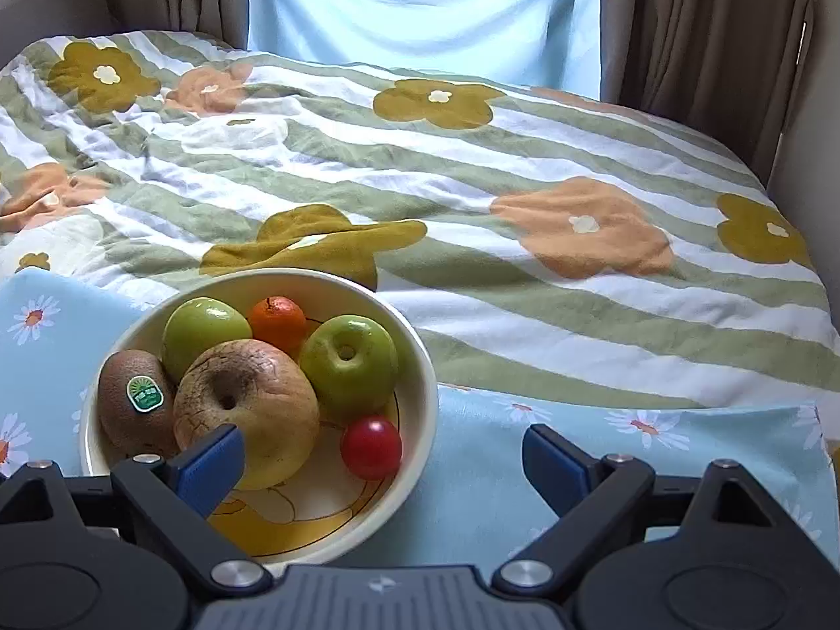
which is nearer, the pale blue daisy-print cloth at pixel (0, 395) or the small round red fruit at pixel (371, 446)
The small round red fruit
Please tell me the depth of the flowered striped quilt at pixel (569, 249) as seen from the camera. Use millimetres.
634 millimetres
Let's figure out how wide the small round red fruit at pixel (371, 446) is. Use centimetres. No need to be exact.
3 centimetres
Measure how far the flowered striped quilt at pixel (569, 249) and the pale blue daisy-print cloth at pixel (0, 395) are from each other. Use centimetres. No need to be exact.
66 centimetres
